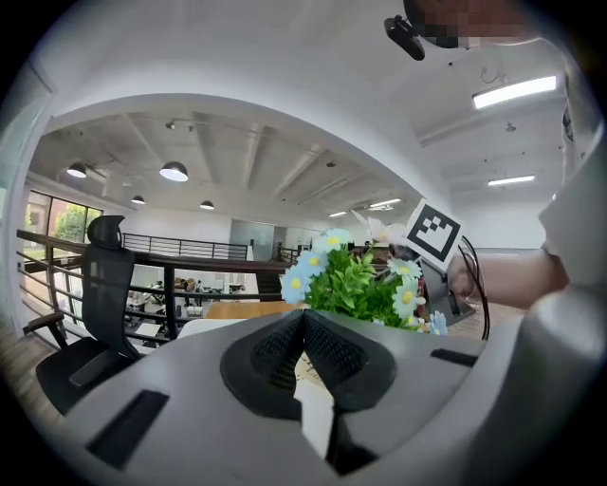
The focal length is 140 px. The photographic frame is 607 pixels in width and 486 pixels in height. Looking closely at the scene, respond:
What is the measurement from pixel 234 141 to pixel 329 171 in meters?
2.906

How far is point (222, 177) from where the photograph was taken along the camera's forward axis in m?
5.095

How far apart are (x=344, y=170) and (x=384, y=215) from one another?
2967 millimetres

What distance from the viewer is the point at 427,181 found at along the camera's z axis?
2.100 metres

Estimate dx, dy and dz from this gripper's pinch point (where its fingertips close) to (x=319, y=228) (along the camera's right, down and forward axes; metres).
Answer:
(0.894, -0.704, 7.172)

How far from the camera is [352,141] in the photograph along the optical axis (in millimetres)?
1206

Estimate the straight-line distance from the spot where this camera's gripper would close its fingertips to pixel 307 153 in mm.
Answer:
4308

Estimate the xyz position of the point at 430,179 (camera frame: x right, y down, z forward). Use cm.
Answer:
(262.3, -124.8, 220.5)

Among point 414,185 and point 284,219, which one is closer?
point 414,185

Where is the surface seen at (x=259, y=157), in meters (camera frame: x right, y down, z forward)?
(-1.293, -2.576, 3.934)

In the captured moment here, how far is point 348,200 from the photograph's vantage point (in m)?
5.970

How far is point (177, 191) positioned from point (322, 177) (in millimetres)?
5965

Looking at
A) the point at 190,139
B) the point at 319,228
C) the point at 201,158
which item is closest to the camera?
the point at 190,139

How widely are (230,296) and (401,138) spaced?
10.138 feet

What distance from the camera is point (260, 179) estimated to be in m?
5.348

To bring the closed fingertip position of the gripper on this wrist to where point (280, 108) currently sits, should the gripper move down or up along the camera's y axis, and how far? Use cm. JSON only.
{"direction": "up", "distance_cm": 110.6}

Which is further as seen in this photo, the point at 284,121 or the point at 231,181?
the point at 231,181

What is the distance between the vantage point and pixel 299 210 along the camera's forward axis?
7145 mm

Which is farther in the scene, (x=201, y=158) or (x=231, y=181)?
(x=231, y=181)

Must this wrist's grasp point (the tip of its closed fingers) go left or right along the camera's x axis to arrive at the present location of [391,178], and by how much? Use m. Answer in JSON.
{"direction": "right", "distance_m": 1.212}

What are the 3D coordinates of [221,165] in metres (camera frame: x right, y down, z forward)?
(-2.812, -2.649, 4.308)

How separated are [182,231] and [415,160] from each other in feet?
26.160

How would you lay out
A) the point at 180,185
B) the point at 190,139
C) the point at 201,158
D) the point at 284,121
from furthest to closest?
the point at 180,185 > the point at 201,158 > the point at 190,139 > the point at 284,121

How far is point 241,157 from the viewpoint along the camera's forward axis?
393.5 cm

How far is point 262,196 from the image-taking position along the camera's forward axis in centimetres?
649.6

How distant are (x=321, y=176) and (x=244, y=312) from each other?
15.622 ft

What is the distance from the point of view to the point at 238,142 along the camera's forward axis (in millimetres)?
3279
